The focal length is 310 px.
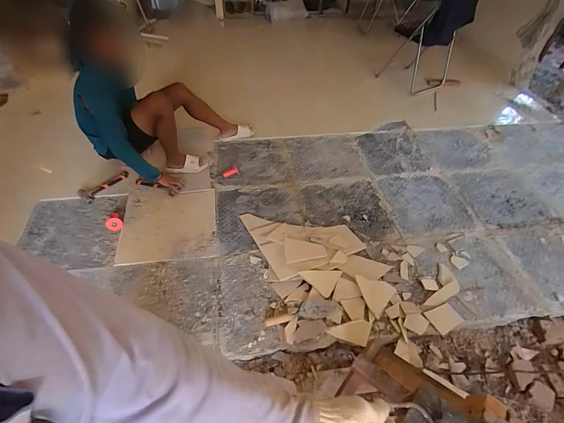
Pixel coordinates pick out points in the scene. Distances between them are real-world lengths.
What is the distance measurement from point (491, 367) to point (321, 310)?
744 millimetres

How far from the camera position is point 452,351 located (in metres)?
1.375

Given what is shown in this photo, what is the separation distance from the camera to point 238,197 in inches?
73.11

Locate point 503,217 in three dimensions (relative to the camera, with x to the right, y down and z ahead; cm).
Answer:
(126.5, 3.5, 184.5)

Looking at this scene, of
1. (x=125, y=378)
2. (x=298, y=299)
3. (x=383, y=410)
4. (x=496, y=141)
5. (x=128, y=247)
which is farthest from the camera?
(x=496, y=141)

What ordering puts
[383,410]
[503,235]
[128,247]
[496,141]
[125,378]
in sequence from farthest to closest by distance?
[496,141] > [503,235] > [128,247] > [383,410] > [125,378]

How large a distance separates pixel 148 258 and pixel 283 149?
1.179 m

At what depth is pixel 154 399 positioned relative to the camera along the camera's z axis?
0.962ft

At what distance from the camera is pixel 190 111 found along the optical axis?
206.5cm

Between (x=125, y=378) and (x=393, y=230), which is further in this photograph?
(x=393, y=230)

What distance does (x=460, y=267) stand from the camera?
157.5cm

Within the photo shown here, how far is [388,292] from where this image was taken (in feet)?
4.749

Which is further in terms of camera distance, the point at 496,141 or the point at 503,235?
the point at 496,141

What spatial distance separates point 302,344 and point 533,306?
107.8 cm

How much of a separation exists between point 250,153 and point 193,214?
25.71 inches

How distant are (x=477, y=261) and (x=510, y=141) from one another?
1186 millimetres

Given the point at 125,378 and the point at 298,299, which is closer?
the point at 125,378

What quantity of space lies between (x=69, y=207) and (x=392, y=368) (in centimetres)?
177.6

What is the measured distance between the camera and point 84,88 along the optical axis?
1.384 meters

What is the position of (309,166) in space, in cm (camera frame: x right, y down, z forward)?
(17.8, -29.0, 206.2)

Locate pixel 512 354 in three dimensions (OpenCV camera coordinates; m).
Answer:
(1.003, 0.624, 1.386)

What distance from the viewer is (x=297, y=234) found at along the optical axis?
1.649 metres

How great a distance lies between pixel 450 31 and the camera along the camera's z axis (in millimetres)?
2380
